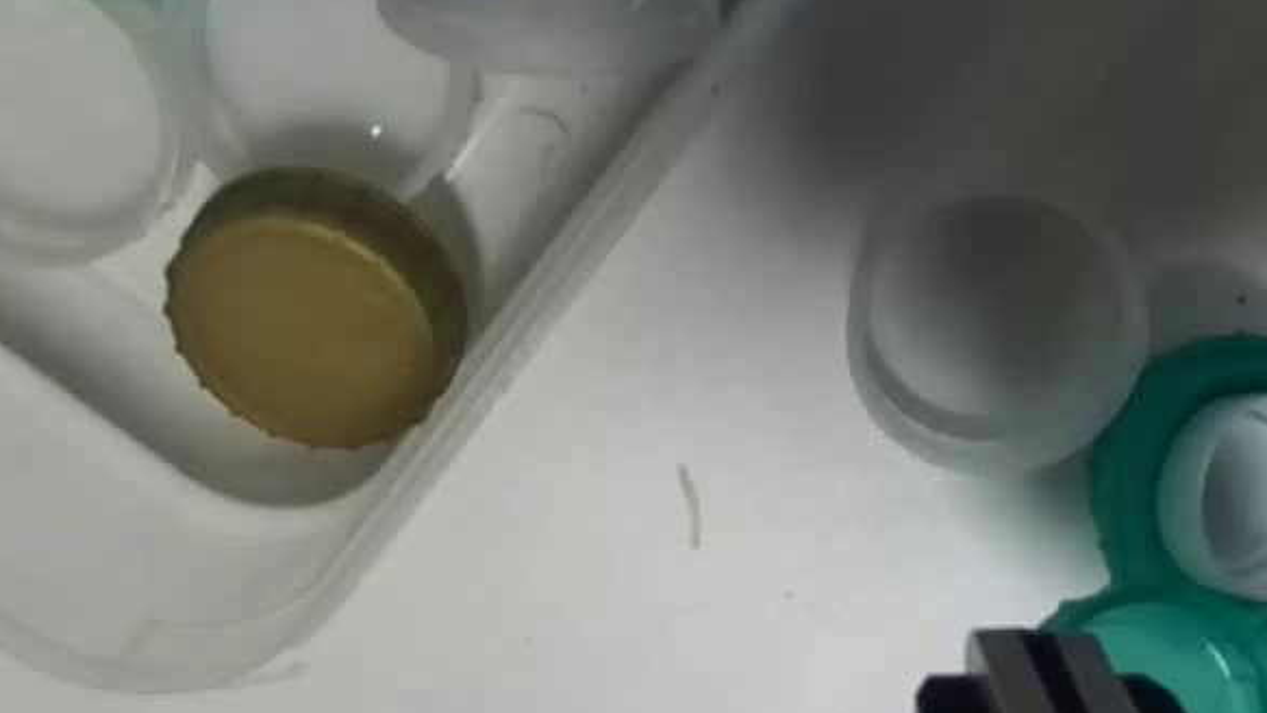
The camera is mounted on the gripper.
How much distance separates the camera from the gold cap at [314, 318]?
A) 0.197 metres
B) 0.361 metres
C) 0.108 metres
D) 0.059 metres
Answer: A)
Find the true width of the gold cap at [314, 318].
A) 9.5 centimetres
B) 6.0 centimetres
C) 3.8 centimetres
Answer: C)
